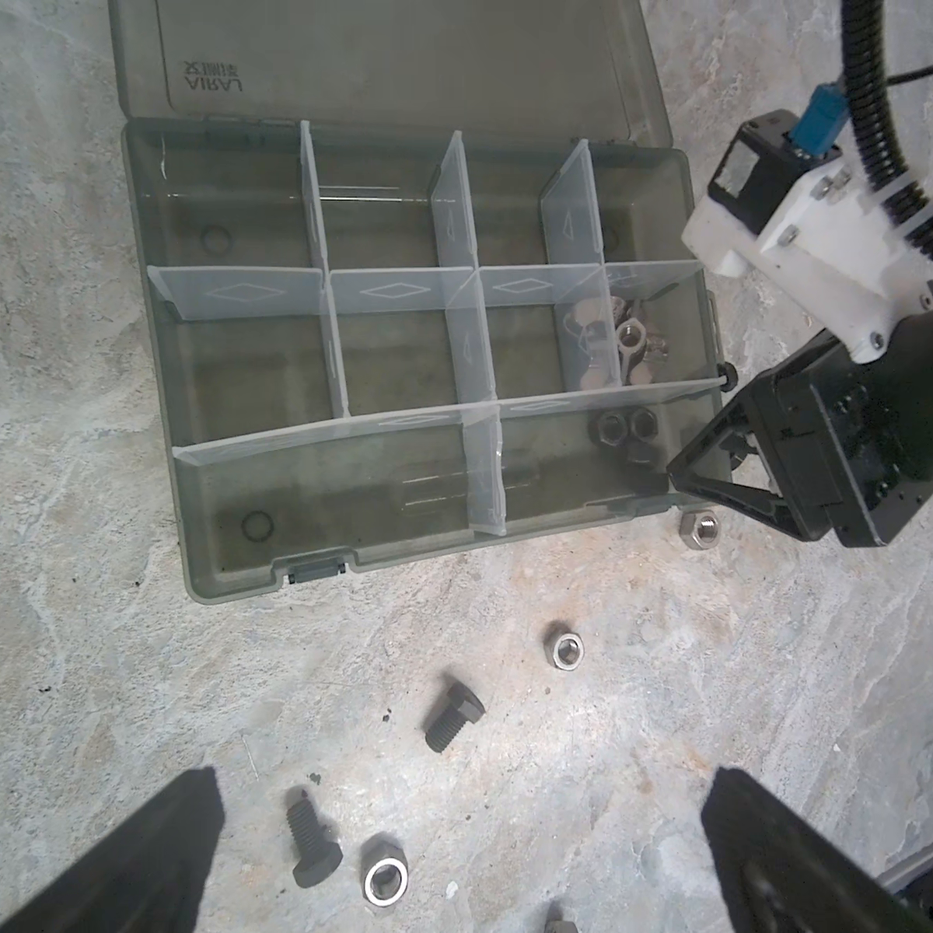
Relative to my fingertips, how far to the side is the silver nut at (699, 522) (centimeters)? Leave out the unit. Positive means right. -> 16.4
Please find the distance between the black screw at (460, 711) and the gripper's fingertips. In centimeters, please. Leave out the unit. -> 20.1
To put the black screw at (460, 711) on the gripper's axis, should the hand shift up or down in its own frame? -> down
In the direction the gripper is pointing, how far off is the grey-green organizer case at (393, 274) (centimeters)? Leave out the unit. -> 20.7
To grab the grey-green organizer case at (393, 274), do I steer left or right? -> left
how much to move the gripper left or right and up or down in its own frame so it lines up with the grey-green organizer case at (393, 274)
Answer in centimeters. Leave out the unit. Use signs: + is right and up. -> -3.1, 6.4
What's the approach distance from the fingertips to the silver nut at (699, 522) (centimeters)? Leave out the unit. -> 24.8
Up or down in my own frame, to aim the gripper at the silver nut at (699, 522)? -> down
